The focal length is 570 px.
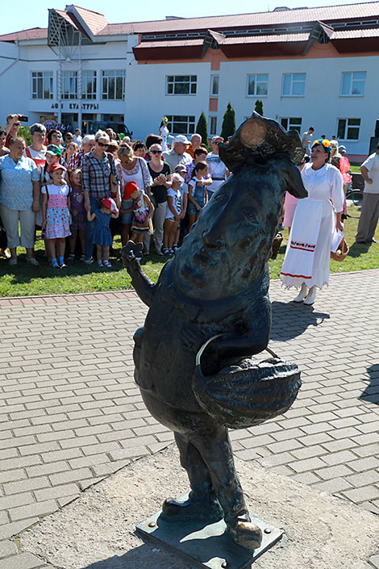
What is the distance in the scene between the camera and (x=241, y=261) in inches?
96.3

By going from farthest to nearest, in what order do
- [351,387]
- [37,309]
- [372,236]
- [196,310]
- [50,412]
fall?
[372,236]
[37,309]
[351,387]
[50,412]
[196,310]

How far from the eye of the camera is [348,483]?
12.4ft

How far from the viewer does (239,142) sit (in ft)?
8.25

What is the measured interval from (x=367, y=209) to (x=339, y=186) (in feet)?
21.0

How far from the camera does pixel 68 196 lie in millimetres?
9203

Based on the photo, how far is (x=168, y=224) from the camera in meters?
10.6

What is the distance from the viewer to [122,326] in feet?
22.6

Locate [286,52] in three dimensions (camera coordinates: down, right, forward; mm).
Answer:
(-16084, 6753, 39500)

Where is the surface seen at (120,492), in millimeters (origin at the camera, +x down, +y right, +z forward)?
(1273, -422, 3477)

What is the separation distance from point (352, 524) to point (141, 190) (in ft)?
24.0

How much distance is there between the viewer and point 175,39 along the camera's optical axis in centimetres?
4503

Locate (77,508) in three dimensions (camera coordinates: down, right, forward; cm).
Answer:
(130, -65, 330)

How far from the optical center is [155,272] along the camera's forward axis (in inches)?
363

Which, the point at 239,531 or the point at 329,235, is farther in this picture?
the point at 329,235

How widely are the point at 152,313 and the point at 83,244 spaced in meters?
7.26

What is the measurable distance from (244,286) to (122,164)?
7.61 m

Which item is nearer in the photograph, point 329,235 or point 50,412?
point 50,412

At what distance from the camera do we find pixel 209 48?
4272 centimetres

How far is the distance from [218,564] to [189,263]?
1450mm

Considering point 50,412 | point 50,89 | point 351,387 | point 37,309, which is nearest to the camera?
point 50,412

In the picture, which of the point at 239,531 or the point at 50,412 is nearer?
the point at 239,531

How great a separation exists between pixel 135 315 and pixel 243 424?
513 cm
